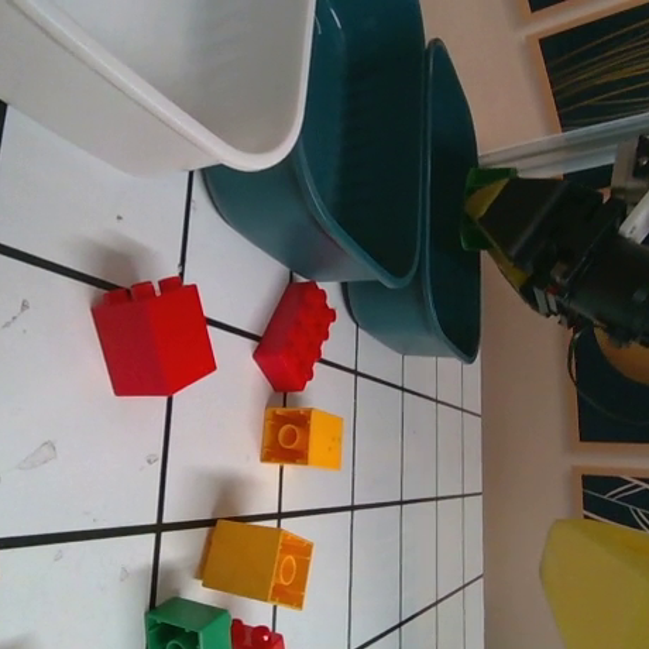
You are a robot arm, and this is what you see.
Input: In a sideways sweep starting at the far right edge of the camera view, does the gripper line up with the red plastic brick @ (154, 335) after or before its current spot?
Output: after
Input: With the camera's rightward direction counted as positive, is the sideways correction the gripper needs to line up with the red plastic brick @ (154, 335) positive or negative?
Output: negative
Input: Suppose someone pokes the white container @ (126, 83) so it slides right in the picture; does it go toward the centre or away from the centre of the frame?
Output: toward the centre
